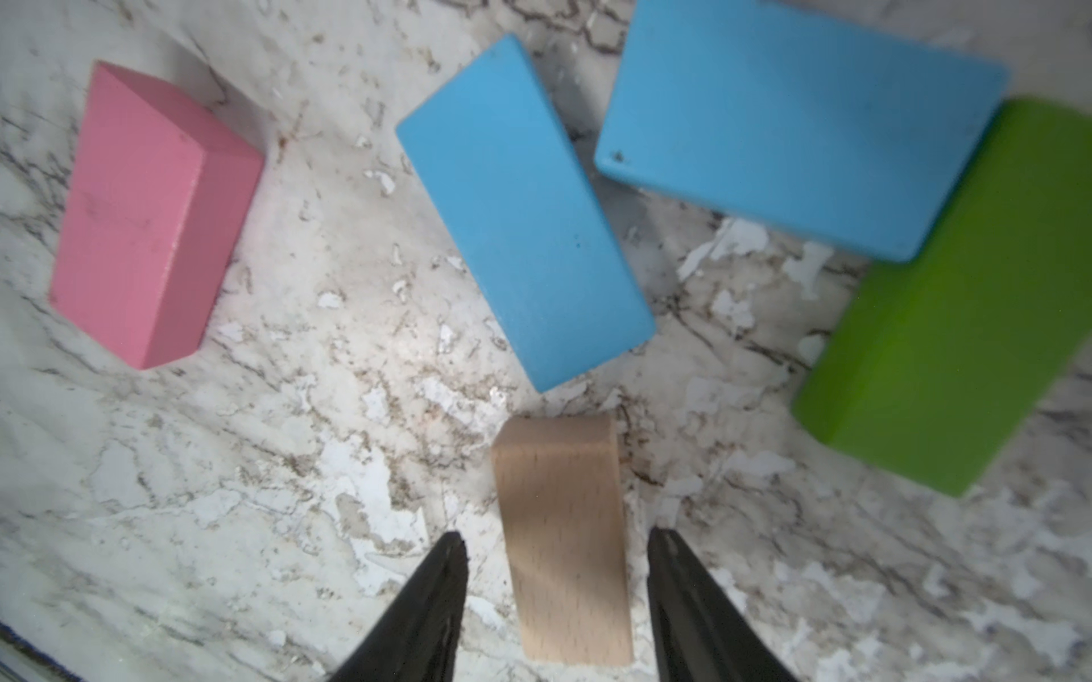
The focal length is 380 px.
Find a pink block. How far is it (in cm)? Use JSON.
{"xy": [165, 174], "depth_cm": 8.2}
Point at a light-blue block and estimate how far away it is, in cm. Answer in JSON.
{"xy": [809, 124], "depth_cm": 6.3}
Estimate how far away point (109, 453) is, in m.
0.129
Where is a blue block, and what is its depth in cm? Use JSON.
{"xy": [483, 138], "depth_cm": 7.2}
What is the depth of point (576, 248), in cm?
7.4
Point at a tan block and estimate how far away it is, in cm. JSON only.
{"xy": [555, 458], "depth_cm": 8.5}
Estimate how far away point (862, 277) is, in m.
0.080
